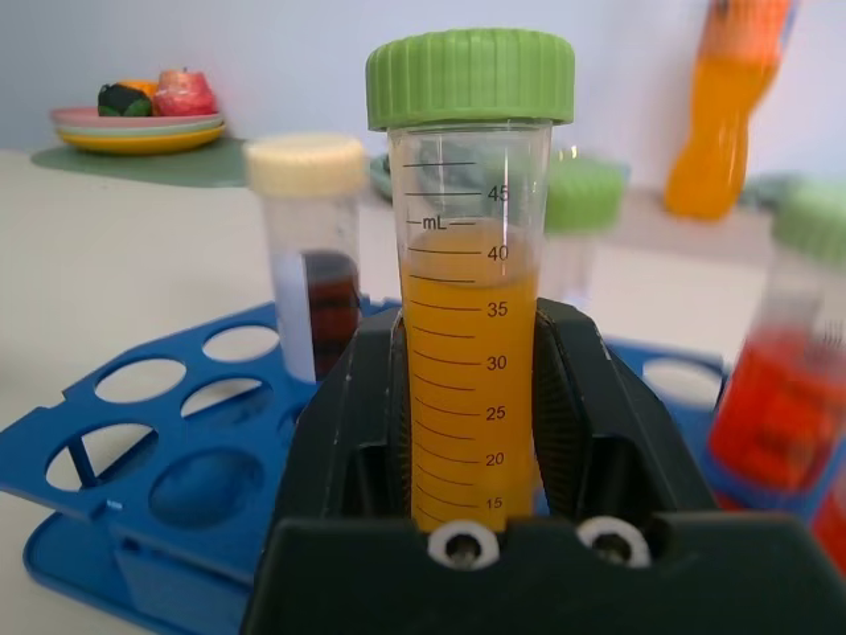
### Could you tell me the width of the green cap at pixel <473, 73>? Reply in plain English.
About 1.2 cm.

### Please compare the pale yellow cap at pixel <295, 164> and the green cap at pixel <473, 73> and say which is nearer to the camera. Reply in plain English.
The green cap is nearer the lens.

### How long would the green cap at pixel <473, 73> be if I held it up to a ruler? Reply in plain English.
I make the green cap at pixel <473, 73> about 3.2 cm.

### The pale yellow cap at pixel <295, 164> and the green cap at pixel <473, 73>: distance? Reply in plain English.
It comes to 7.8 cm.

